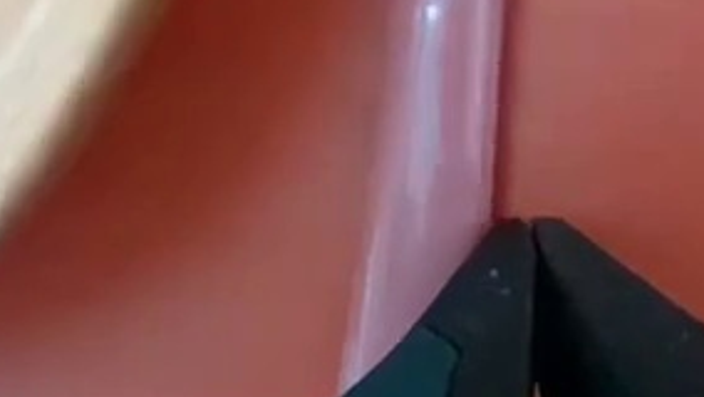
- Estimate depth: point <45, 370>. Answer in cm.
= 14.0
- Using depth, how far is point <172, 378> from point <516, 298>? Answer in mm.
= 72
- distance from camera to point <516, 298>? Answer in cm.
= 7.9
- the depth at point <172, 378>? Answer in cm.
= 13.3
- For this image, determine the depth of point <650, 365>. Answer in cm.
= 6.5
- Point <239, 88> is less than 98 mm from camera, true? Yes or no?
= No.
